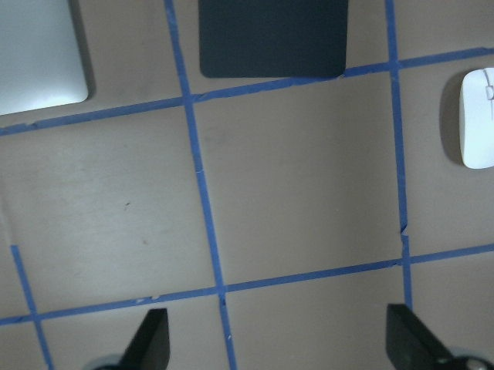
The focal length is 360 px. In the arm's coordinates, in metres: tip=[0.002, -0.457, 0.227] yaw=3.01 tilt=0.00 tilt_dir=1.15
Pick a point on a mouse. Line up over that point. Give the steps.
Mouse: at (477, 85)
Spot straight below the gripper: (260, 217)
Error right in the picture ≈ 0.228 m
Error up in the picture ≈ 0.139 m
Picture right, in the arm's axes = (cos(yaw), sin(yaw)) = (cos(3.01), sin(3.01)) = (-0.991, 0.131)
Picture up, in the arm's axes = (-sin(yaw), cos(yaw)) = (-0.131, -0.991)
Move = error right × picture right + error up × picture up = 0.228 × (-0.991, 0.131) + 0.139 × (-0.131, -0.991) = (-0.244, -0.108) m
Target = tip + move = (0.002, -0.457) + (-0.244, -0.108) = (-0.242, -0.565) m
Distance to move = √((-0.244)² + (-0.108)²) = 0.267 m
Lined up already (within 0.02 m)? 0.267 ≥ 0.02, so no
